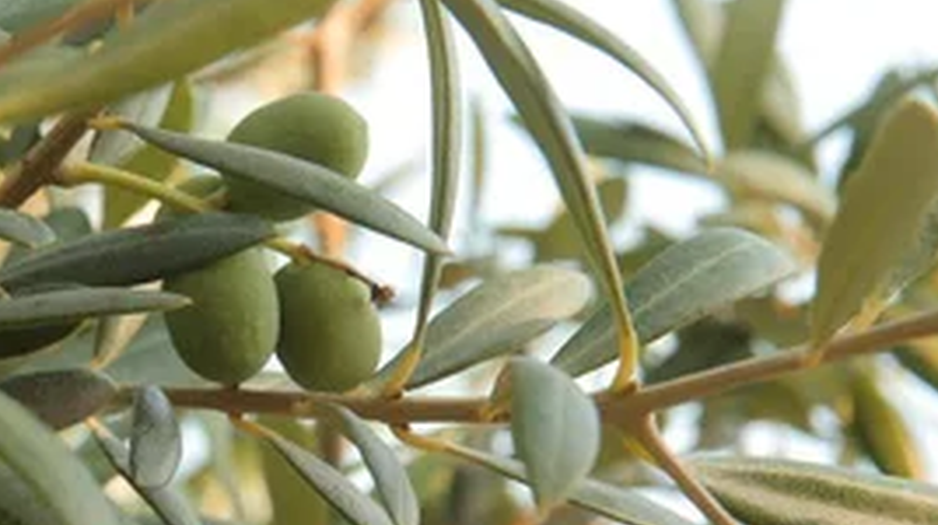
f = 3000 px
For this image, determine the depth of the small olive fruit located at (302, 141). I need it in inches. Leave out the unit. 14.4
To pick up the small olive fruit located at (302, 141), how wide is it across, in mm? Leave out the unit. 13
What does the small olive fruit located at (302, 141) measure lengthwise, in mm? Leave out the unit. 19
